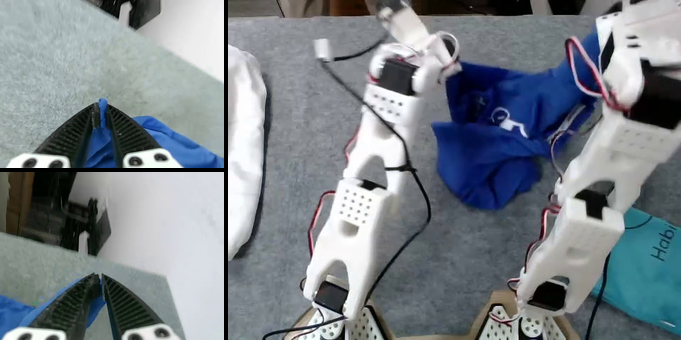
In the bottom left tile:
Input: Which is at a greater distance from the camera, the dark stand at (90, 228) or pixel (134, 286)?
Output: The dark stand at (90, 228).
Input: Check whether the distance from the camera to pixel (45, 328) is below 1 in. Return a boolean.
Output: False
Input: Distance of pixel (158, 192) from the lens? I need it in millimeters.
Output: 722 mm.
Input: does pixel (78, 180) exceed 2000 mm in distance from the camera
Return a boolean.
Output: False
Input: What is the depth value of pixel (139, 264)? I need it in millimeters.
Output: 752 mm.
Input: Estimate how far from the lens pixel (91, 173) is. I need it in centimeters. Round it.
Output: 123 cm.
